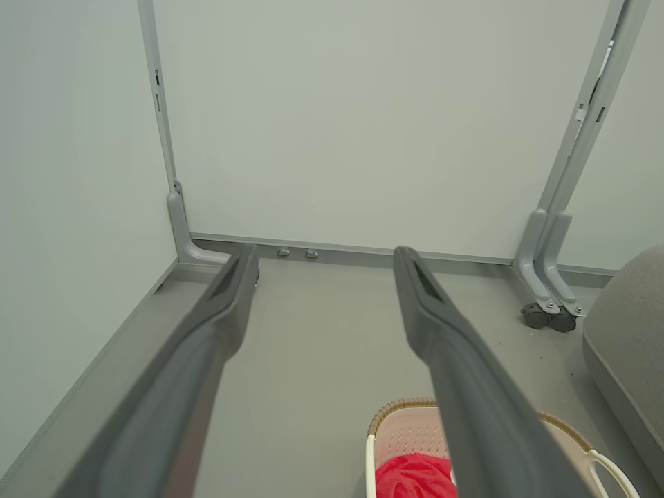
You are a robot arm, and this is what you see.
The depth at the point at <35, 235> is 0.414 m.
Judging by eye, the point at <330, 67> is 0.730 m from the camera.
The distance between the lens and the point at <498, 158> is 0.832 m.
